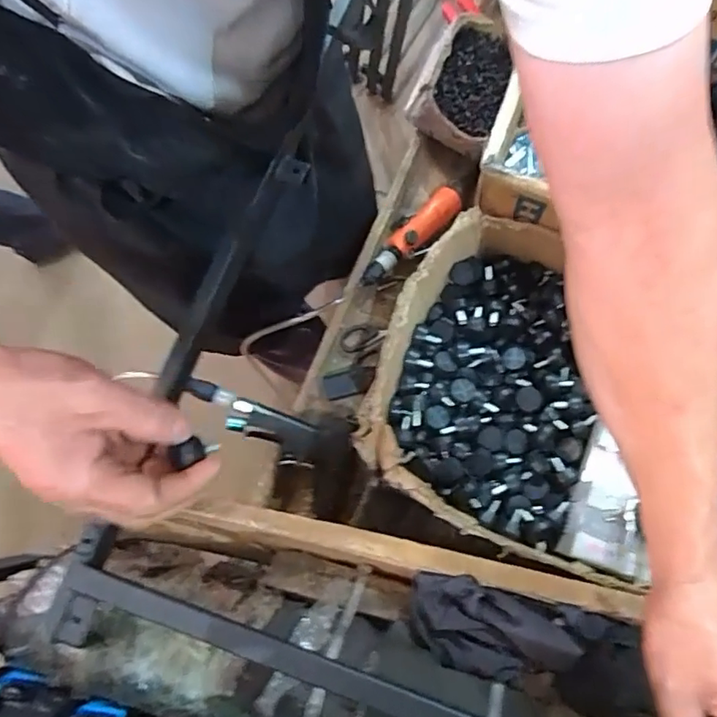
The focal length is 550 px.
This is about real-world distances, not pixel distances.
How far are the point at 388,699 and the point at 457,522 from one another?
0.161 metres

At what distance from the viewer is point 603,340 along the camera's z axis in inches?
13.26

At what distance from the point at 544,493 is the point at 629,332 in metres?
0.304

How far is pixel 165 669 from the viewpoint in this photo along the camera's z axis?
0.460 m

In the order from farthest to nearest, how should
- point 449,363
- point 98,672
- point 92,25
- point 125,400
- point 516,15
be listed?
point 449,363 → point 98,672 → point 125,400 → point 92,25 → point 516,15

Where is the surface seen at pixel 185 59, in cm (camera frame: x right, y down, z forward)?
(-9.9, -17.6, 34.9)

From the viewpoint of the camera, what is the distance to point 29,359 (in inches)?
13.07

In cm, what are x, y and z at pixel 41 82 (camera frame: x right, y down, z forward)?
(-16.8, -14.8, 32.7)

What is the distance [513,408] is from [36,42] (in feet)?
1.701

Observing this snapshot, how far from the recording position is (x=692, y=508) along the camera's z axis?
328mm

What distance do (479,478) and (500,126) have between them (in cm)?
37.7

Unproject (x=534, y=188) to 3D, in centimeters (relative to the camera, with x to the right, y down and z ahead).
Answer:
(18.7, -17.6, 56.1)

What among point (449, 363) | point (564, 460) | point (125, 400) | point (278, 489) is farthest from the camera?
point (278, 489)

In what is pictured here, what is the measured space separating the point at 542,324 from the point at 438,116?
0.317 m

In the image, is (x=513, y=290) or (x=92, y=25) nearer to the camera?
(x=92, y=25)

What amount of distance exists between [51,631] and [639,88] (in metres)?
0.538

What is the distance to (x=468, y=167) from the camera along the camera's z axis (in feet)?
2.584

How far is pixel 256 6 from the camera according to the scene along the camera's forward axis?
35.1 cm

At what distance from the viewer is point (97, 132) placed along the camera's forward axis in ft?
1.260

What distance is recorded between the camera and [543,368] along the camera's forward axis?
62.0cm

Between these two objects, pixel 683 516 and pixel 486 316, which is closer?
pixel 683 516

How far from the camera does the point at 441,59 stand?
2.425 ft

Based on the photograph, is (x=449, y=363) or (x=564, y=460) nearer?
(x=564, y=460)
